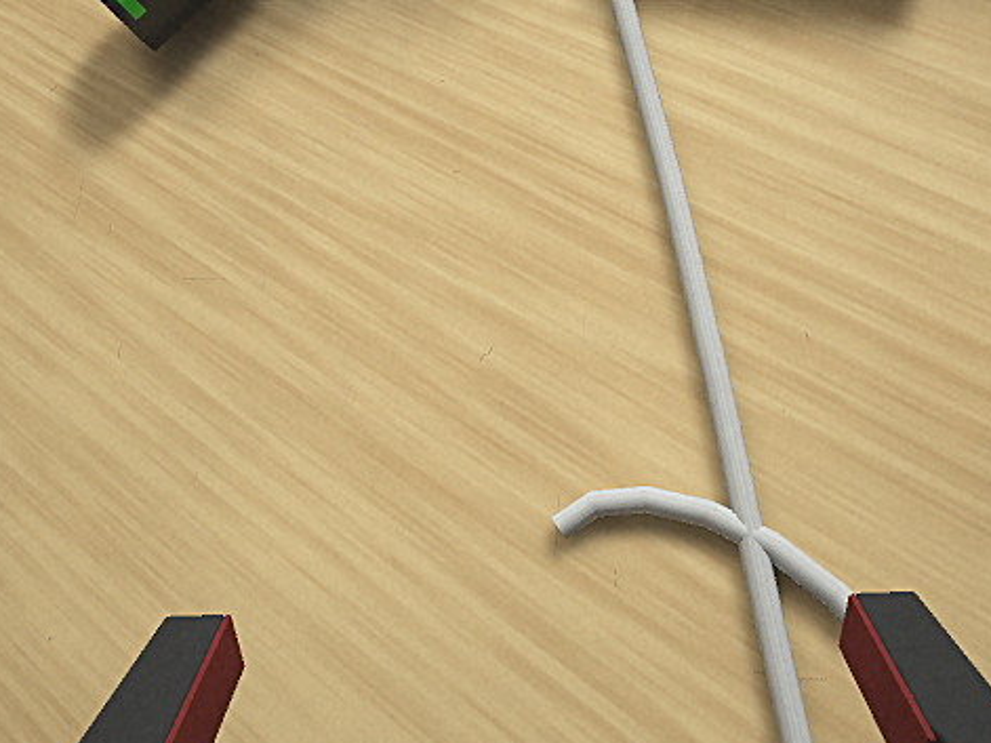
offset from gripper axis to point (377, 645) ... 32 mm left, 44 mm down
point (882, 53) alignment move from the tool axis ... 75 mm right, 65 mm up
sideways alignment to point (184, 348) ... 85 mm left
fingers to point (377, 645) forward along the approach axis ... 42 mm
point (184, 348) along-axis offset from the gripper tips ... 100 mm
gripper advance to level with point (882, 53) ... 103 mm
